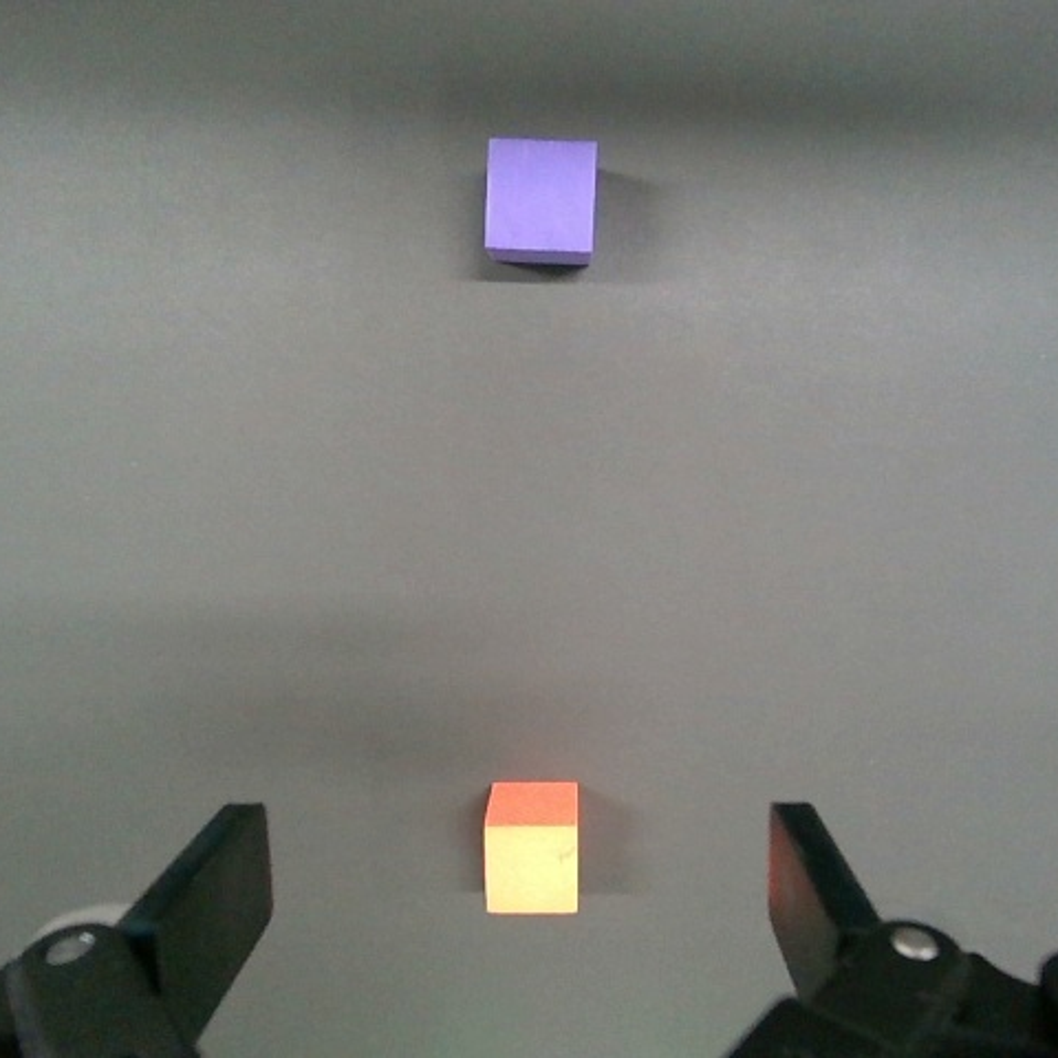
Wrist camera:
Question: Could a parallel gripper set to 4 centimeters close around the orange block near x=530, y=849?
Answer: no

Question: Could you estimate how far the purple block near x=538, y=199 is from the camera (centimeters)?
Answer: 48.5 centimeters

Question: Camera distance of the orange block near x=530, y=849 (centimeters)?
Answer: 55.7 centimeters

